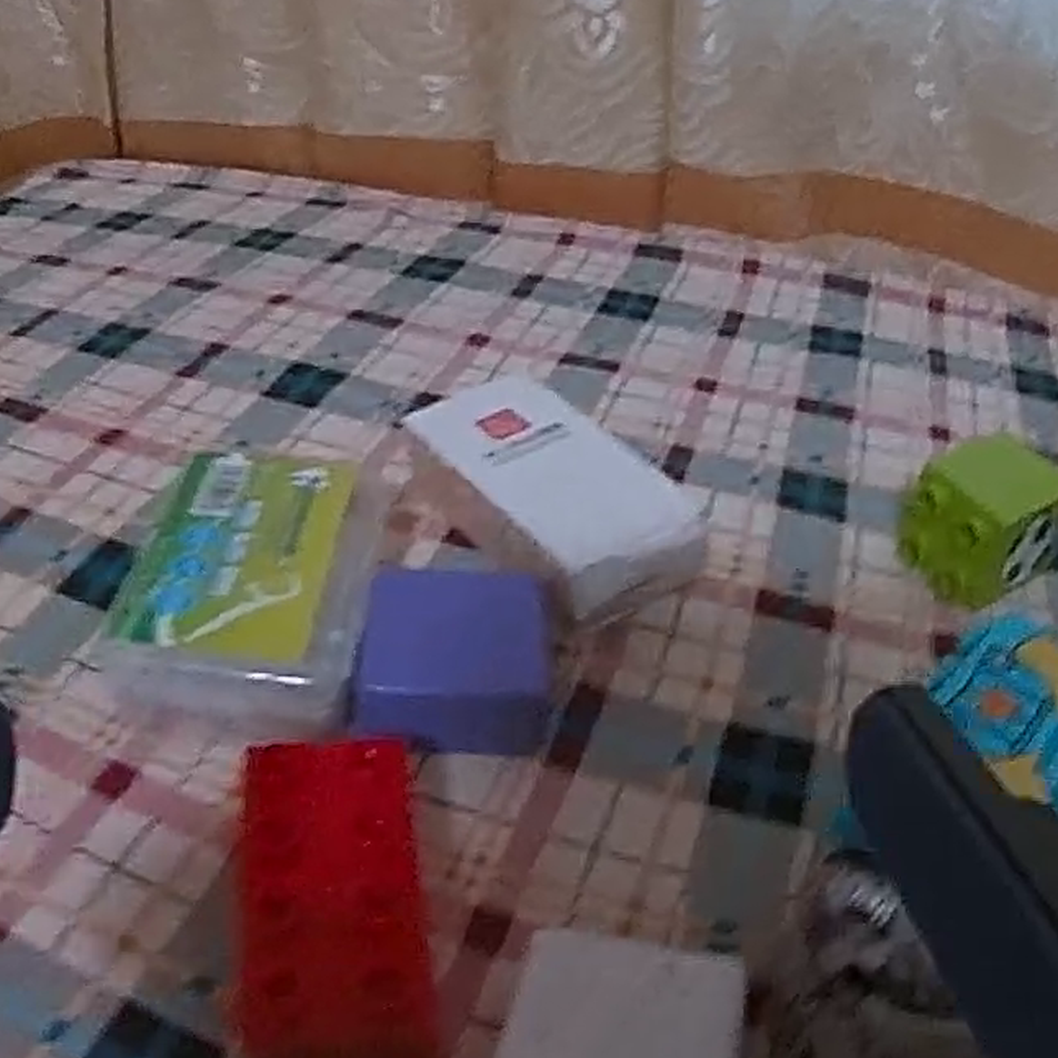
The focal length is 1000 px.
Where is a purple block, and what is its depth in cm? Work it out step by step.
Pixel: (451, 659)
Edges: (359, 654), (549, 666)
Apparent span = √((549 − 359)² + (666 − 654)²) = 190 px
True span ≈ 3.9 cm
Distance from the camera = focal length × true span / apparent span = 1000 × 3.9 / 190 = 20.5 cm
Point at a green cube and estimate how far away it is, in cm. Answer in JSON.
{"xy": [988, 511], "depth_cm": 22.3}
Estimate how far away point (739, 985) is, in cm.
13.4
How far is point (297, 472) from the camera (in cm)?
24.5
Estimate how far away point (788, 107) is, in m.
0.414
